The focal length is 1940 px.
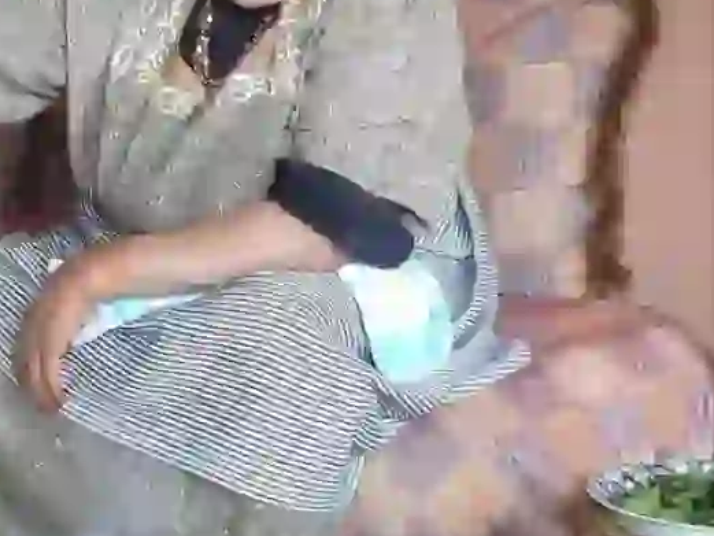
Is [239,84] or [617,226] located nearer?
[239,84]

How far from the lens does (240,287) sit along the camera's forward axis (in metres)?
1.70

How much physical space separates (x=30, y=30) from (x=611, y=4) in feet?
2.59

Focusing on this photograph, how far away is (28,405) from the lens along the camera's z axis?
1.78m

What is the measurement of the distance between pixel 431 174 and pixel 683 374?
0.54 meters

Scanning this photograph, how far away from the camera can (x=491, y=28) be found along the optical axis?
2.44 meters

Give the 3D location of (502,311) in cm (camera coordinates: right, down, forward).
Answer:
(17, 5, 227)

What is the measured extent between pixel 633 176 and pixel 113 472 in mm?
985

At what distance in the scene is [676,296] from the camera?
2.45m

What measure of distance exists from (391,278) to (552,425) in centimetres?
31

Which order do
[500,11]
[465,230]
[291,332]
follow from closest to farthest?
[291,332] < [465,230] < [500,11]

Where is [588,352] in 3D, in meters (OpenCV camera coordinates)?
(0.25, 0.09, 2.12)

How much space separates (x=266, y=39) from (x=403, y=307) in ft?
0.94

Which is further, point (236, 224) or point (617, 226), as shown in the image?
point (617, 226)

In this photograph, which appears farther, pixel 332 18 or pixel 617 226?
pixel 617 226

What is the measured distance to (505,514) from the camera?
6.59 feet

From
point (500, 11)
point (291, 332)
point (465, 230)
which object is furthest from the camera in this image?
point (500, 11)

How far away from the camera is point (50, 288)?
1730 mm

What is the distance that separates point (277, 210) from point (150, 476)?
0.26m

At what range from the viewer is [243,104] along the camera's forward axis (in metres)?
1.85

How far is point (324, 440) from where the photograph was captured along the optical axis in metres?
1.67

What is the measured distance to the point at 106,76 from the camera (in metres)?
1.92

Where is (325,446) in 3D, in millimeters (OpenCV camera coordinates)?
(-27, 153, 1673)
